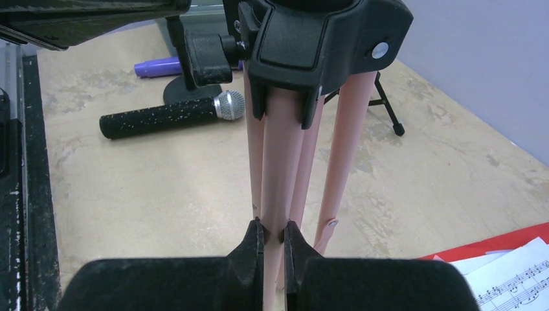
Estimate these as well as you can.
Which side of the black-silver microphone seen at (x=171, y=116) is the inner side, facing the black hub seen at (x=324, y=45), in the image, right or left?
right
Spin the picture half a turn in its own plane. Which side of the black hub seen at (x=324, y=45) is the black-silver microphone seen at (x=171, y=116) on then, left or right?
right
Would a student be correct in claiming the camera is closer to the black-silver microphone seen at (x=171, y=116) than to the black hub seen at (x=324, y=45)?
no
